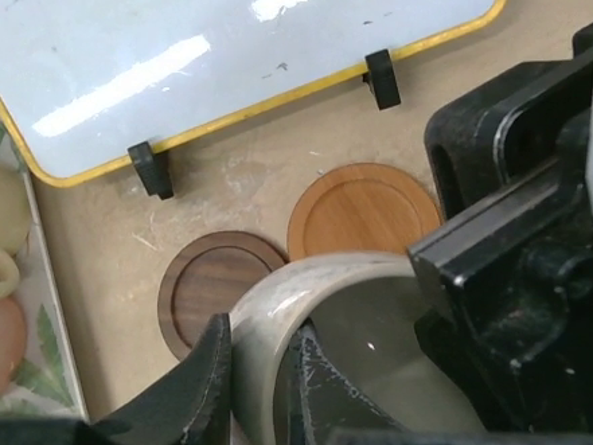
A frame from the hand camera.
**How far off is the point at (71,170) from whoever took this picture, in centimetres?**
32.4 centimetres

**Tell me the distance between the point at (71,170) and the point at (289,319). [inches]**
9.6 inches

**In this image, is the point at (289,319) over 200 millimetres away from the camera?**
Nope

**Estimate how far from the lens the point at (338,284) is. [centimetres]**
13.3 centimetres

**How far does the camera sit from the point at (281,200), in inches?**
12.8 inches

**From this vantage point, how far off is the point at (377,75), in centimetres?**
29.0 centimetres

